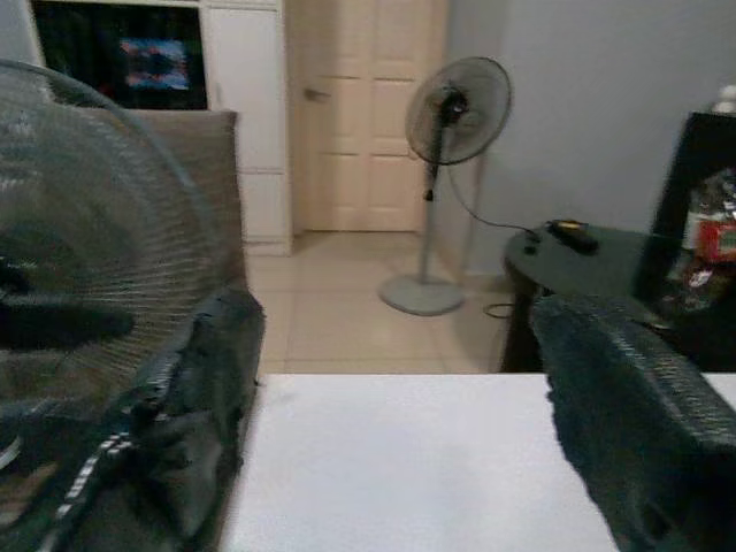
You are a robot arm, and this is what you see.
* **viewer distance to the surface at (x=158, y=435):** 61 mm
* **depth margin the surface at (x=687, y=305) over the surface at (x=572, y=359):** 848 mm
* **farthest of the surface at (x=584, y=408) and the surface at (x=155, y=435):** The surface at (x=584, y=408)
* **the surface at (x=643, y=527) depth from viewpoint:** 66 mm
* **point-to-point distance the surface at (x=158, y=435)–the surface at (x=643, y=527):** 69 mm
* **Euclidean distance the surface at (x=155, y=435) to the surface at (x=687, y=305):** 1101 mm
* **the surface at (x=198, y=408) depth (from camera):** 69 mm
